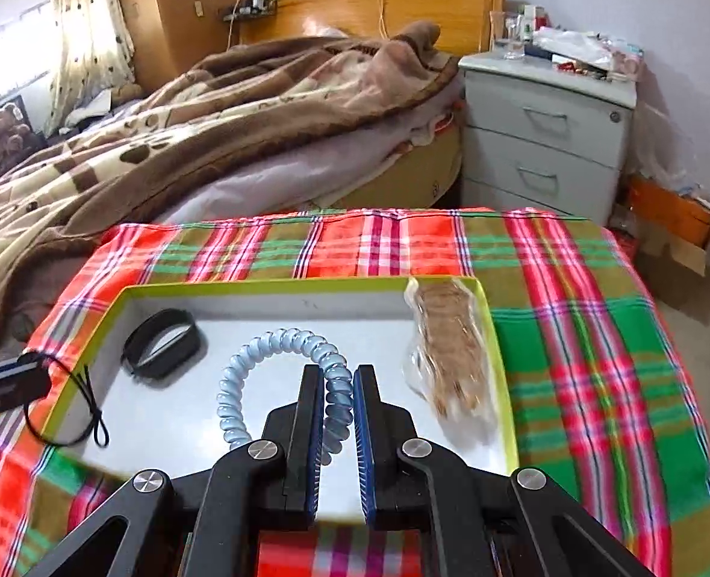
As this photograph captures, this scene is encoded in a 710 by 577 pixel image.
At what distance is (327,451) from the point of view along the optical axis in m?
0.116

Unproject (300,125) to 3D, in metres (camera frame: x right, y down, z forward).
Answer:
(-0.091, -0.278, 0.585)

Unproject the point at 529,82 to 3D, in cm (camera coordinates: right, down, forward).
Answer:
(36.8, -42.3, 62.4)

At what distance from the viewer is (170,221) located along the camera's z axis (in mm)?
487

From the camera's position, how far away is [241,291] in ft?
0.855

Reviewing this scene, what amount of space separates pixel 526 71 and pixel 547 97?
2.72 inches

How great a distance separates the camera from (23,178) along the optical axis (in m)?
0.786

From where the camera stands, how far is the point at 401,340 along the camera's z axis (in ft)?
0.803

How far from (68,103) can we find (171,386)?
8.194 ft

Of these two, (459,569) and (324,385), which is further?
(324,385)

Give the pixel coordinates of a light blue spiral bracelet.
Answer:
[271, 350]

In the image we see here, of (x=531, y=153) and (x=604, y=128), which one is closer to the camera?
(x=604, y=128)

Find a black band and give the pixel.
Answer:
[163, 344]

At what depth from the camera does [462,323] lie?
193 millimetres

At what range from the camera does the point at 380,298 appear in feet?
0.831

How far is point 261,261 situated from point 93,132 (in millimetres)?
1223

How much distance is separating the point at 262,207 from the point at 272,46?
3.177ft

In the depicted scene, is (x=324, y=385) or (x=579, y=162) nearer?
(x=324, y=385)

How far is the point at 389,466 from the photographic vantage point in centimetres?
7.6
